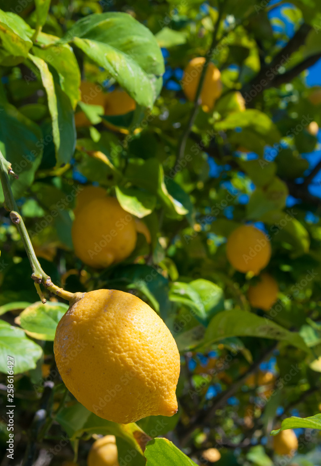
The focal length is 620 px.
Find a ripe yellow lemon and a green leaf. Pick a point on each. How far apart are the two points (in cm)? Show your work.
Ripe yellow lemon: at (118, 356), depth ≈ 43.1 cm
Green leaf: at (58, 114), depth ≈ 52.0 cm
Difference across the image ≈ 19.4 cm
Depth difference = 52.0 - 43.1 = 8.9 cm
Distance = sqrt(difference across the image^2 + depth difference^2) = sqrt(19.4^2 + 8.9^2) = 21.3 cm
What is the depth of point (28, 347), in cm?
54.6
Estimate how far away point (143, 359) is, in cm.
43.4
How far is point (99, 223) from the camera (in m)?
0.58
